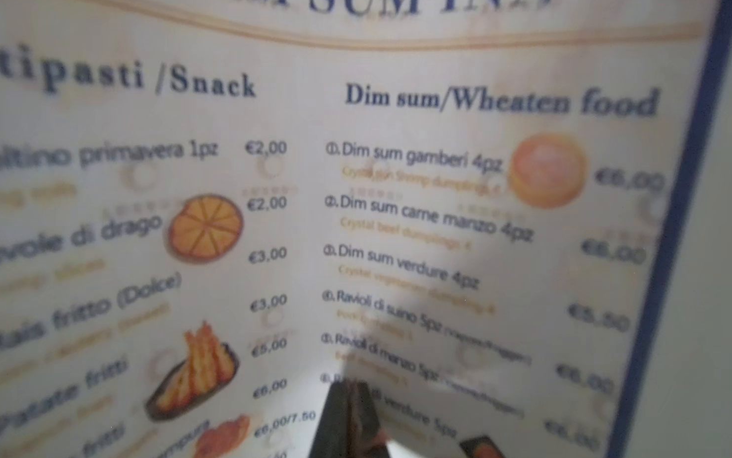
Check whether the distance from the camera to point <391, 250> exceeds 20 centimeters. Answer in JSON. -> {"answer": false}
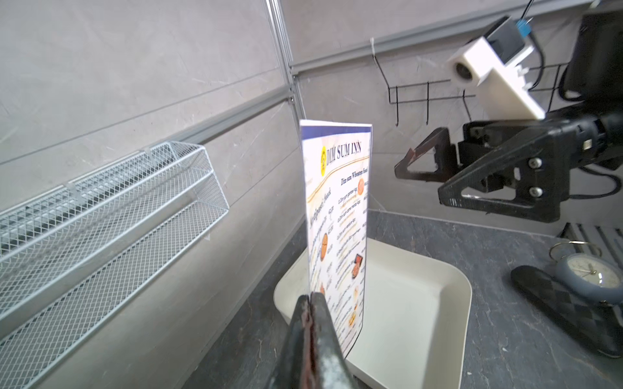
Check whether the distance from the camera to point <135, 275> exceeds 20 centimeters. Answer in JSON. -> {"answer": true}
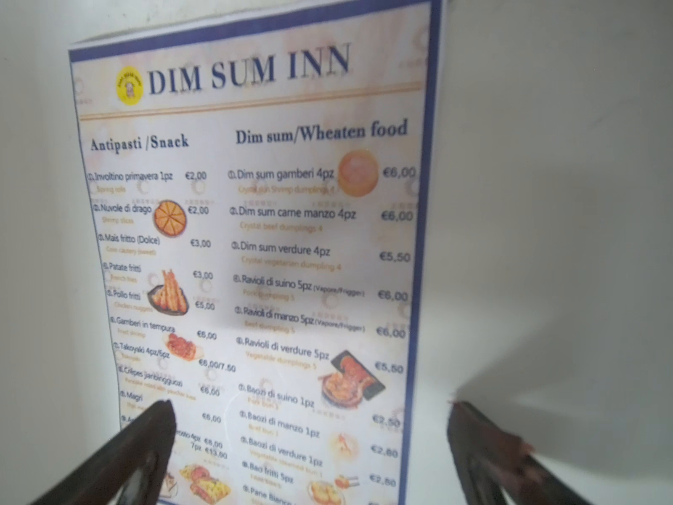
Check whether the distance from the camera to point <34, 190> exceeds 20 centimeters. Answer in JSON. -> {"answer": false}
